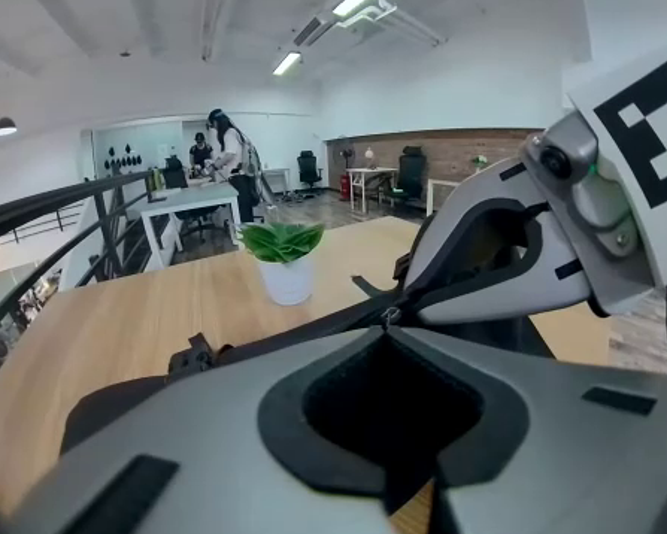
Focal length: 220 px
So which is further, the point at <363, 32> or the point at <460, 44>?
The point at <363, 32>, by depth.
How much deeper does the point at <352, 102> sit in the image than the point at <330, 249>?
Around 10.9ft, I think.
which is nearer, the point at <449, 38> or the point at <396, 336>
The closer one is the point at <396, 336>.
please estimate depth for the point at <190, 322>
Approximately 1.3ft.
